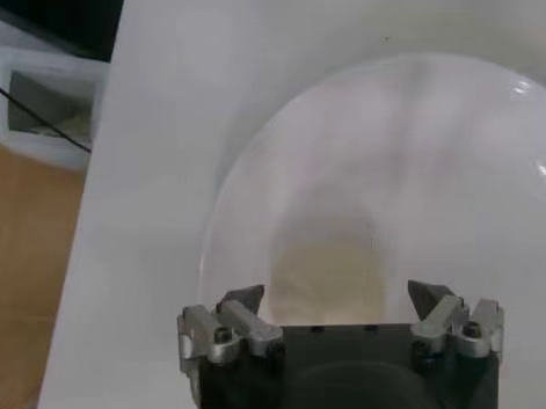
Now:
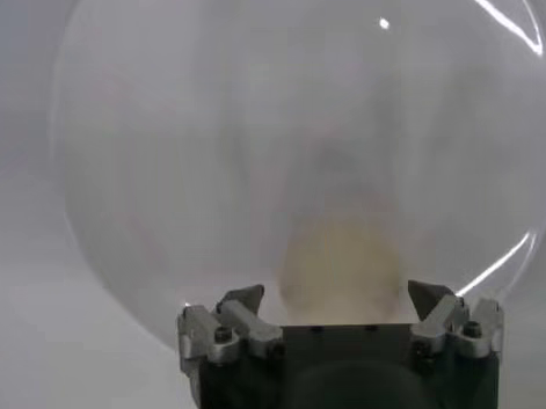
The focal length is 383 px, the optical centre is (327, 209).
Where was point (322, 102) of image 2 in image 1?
[434, 246]
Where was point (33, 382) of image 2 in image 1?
out of view
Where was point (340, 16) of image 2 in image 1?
[459, 174]
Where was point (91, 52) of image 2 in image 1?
[248, 183]
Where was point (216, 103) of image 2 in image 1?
[341, 235]
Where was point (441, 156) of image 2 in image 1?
[534, 309]
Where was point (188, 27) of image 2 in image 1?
[329, 167]
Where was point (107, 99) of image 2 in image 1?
[251, 223]
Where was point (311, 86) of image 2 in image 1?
[426, 230]
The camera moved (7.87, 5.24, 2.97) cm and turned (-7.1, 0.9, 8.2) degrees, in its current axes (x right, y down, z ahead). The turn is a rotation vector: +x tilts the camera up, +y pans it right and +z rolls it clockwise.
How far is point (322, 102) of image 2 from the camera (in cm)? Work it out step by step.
Match in image 1: (434, 246)
Lens distortion: small
Without the rotation = (434, 246) rotated by (7.1, -0.9, -8.2) degrees = (428, 183)
Disparity in x = 428 - 322 = 106 px
Pixels from centre = 428 - 327 = 101 px
Depth = (focal length * move right - pixels from centre * move ahead) / disparity = (383 * 7.87 - 101 * 2.97) / 106 = (3014.21 - 299.97) / 106 = 2714.24 / 106 = 25.6 cm
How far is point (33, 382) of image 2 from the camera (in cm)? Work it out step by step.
Match in image 1: out of view, so can't triangulate
Depth: about 25.4 cm
